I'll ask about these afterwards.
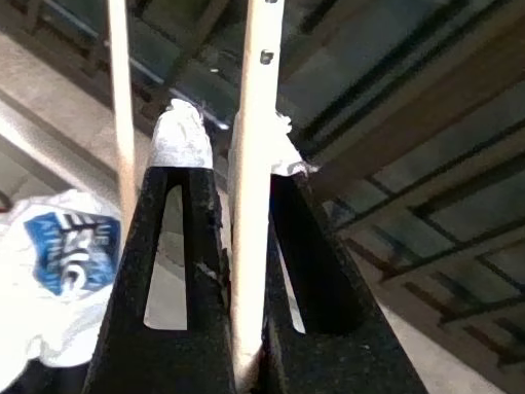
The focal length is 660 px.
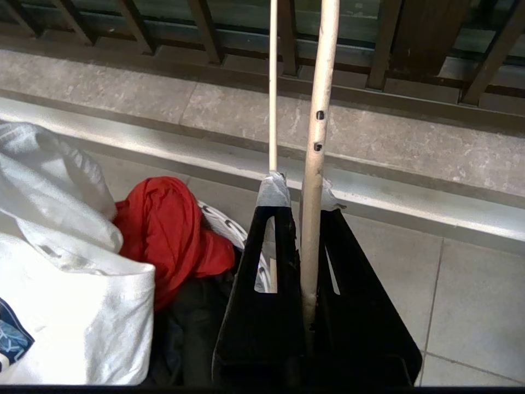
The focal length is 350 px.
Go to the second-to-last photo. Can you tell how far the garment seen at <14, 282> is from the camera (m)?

Roughly 0.87 m.

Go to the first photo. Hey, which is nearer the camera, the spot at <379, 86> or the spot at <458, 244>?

That would be the spot at <379, 86>.

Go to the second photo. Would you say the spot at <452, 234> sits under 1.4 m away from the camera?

Yep

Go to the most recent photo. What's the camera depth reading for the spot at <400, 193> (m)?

The depth is 0.66 m.

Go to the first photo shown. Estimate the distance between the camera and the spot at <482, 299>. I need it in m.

That's 1.21 m.

